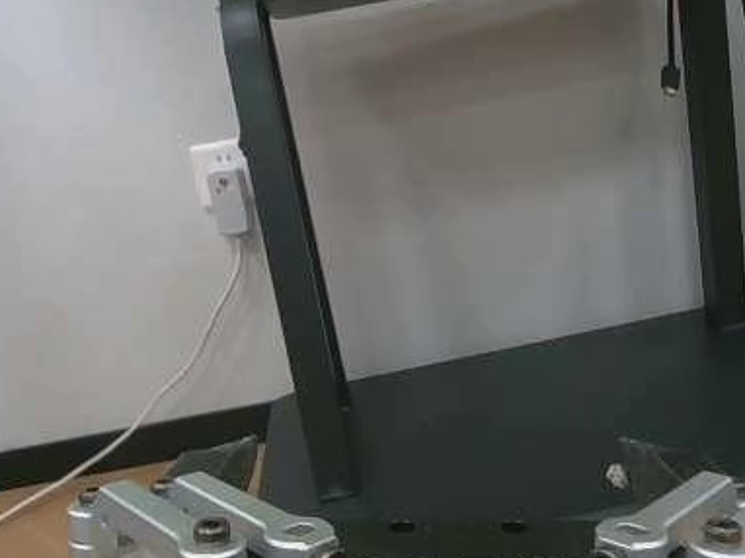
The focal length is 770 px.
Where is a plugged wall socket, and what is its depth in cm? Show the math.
Position in the image: (219, 164)
Edge pixels: (215, 143), (232, 235)
Apparent size = sqrt((232 - 215)**2 + (235 - 143)**2) = 94 px
True size ~ 12.3 cm
Depth = focal length * true size / apparent size = 770 * 12.3 / 94 = 100.8 cm
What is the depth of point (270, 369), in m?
1.09
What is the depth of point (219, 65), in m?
0.98
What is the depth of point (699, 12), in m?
0.89
